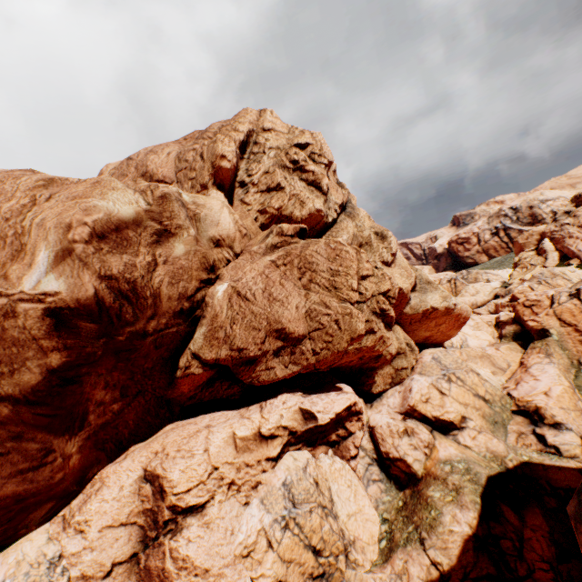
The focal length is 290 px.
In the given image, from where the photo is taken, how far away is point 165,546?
12.2m

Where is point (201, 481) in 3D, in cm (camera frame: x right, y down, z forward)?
(-417, 887, 1355)

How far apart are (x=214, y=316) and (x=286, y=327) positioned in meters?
4.11

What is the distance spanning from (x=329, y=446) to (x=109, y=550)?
493 inches

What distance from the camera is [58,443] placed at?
11.9m

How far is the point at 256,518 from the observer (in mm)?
14047

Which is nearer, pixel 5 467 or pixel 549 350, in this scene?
pixel 5 467

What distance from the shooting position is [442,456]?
1786 cm

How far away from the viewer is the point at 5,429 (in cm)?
1029

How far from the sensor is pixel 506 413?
20.8m

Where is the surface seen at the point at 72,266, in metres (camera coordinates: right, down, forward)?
(-7.99, -0.88, 10.63)

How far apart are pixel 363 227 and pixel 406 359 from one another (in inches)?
445

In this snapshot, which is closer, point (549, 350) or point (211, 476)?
point (211, 476)

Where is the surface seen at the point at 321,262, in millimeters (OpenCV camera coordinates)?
(1929, -1813, 18422)

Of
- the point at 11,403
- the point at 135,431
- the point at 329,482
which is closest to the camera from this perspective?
the point at 11,403

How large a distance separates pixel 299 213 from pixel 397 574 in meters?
22.2

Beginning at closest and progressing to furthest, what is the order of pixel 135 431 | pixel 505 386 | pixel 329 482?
pixel 135 431, pixel 329 482, pixel 505 386

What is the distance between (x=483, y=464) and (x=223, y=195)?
944 inches

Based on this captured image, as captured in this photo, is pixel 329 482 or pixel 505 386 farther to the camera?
pixel 505 386

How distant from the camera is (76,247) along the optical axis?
1076 centimetres

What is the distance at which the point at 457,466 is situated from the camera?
55.9 ft

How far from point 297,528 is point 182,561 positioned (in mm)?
5414

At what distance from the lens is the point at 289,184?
74.1ft
